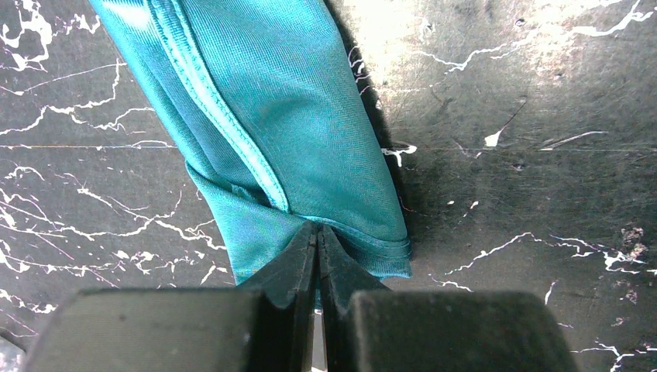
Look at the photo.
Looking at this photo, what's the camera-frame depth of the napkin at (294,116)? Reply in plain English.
In camera coordinates, the napkin at (294,116) has a depth of 122 millimeters.
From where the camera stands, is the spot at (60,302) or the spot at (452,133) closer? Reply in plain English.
Comparing the spot at (60,302) with the spot at (452,133), the nearer to the camera is the spot at (452,133).
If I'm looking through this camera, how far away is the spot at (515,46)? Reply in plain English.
From the lens, the spot at (515,46) is about 108 millimeters away.
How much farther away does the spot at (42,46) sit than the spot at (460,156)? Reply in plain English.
Along the depth axis, the spot at (42,46) lies beyond the spot at (460,156) by 53 millimeters.
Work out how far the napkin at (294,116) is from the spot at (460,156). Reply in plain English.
As the crow flies, the napkin at (294,116) to the spot at (460,156) is 64 millimeters.
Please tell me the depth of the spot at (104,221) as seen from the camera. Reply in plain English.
The depth of the spot at (104,221) is 208 millimeters.
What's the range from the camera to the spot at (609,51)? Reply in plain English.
The estimated depth of the spot at (609,51) from the camera is 101 millimeters.
